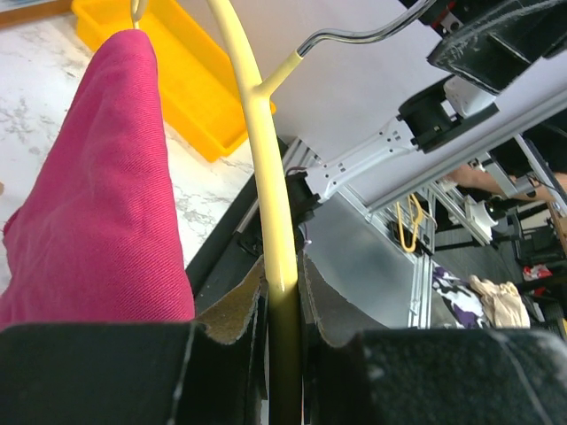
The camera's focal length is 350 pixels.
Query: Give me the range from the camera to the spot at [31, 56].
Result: 56.7cm
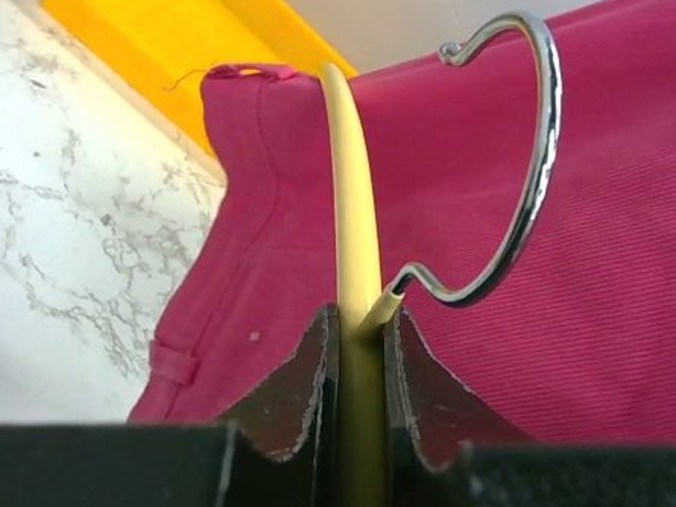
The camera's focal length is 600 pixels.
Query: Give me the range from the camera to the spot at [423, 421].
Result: 7.8cm
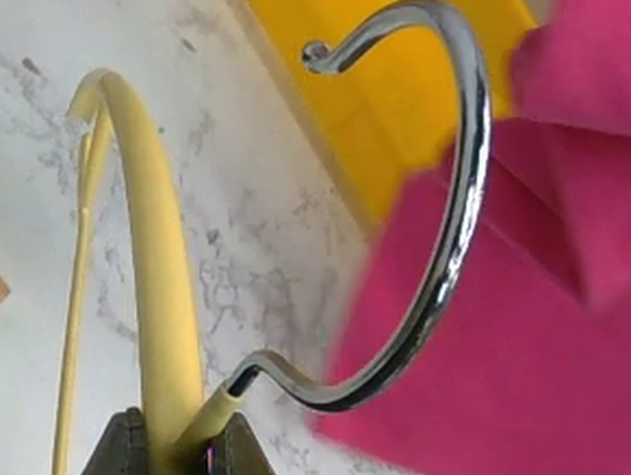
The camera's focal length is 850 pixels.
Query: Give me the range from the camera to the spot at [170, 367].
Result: 14.5cm
